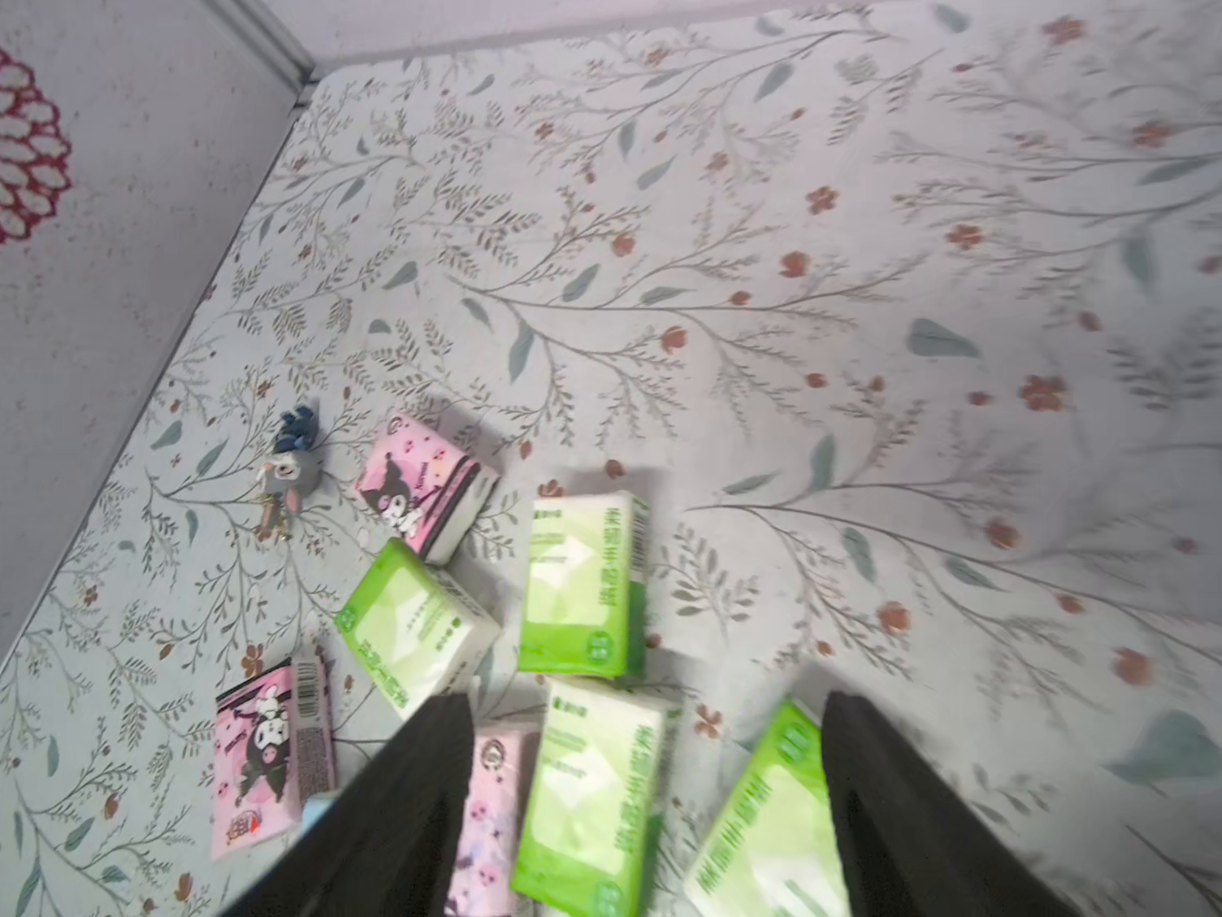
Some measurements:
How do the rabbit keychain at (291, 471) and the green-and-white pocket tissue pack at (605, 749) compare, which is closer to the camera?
the green-and-white pocket tissue pack
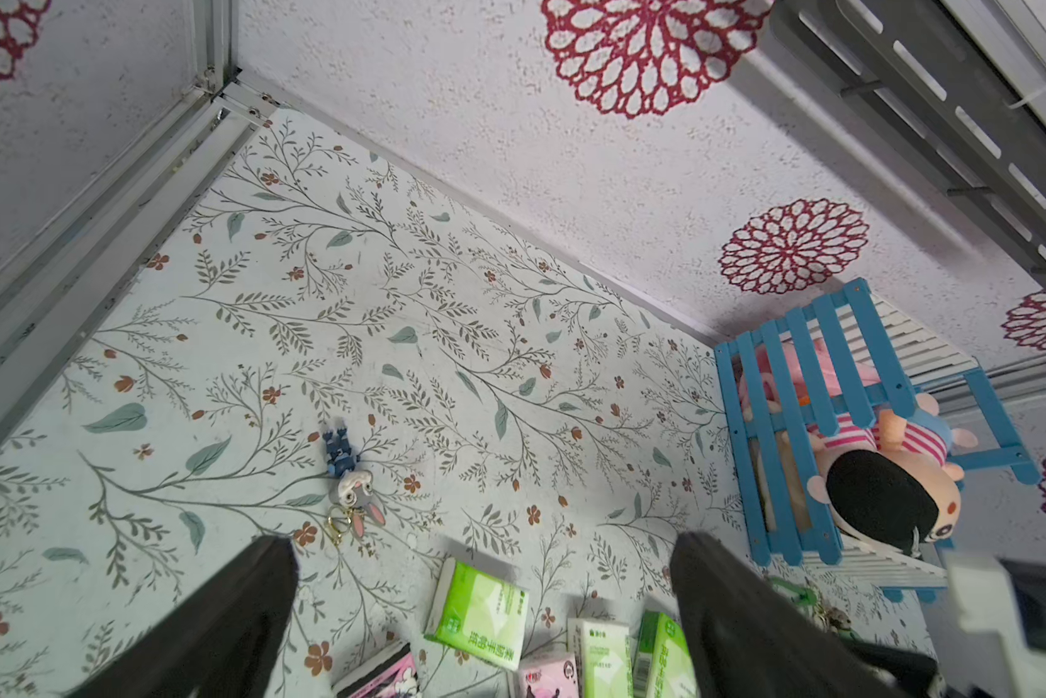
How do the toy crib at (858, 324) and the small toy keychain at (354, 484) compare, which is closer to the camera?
the small toy keychain
